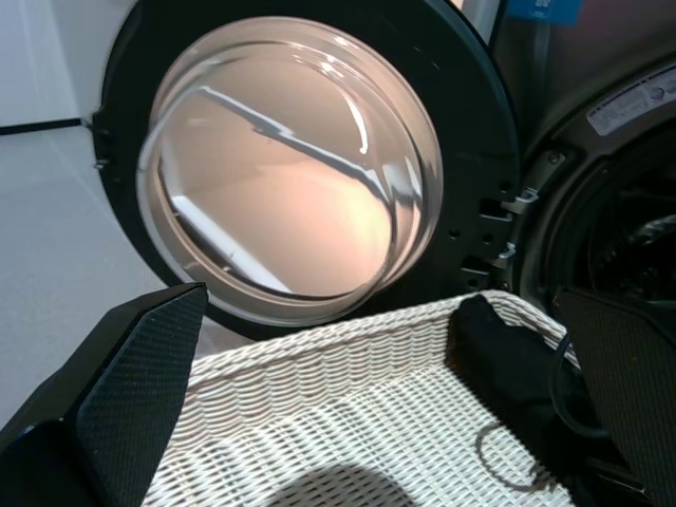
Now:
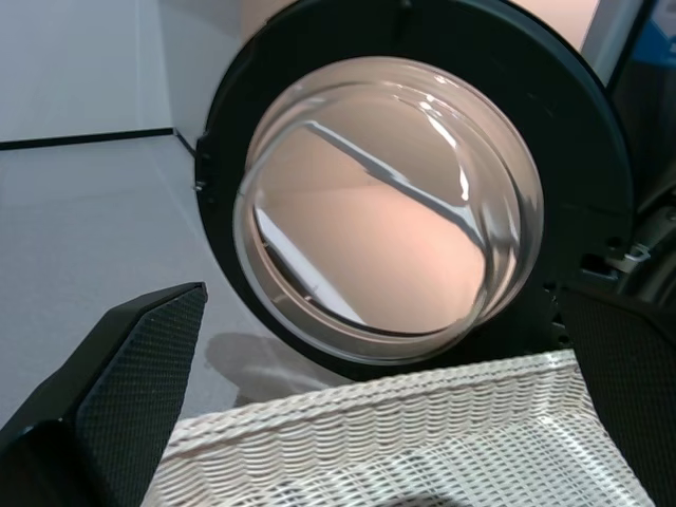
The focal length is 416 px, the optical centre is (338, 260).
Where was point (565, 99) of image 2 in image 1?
[448, 52]
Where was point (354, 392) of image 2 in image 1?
[271, 346]
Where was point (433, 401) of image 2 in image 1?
[353, 350]
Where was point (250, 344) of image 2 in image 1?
hidden
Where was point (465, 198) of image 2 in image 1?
[365, 153]
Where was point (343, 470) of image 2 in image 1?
[270, 425]
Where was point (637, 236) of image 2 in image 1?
[526, 180]
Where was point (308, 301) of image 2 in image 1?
[227, 272]
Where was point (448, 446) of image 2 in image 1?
[372, 391]
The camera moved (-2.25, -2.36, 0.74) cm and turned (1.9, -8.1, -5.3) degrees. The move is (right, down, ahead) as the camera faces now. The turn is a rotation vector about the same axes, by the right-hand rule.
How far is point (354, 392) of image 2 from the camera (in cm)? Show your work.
Same point in image 1: (271, 346)
Lens distortion: small
Without the rotation = (271, 346) rotated by (-1.9, 8.1, 5.3) degrees = (322, 355)
Shift in y = 355 - 392 = -37 px
Pixels from centre = 355 - 260 = 95 px
Depth = (focal length * move down - pixels from centre * move ahead) / shift = (416 * (-2.36) - 95 * 0.74) / (-37) = (-981.76 - 70.3) / (-37) = -1052.06 / (-37) = 28.4 cm
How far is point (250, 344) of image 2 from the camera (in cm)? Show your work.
Same point in image 1: hidden, so can't triangulate
Depth by eye ≈ 83.0 cm
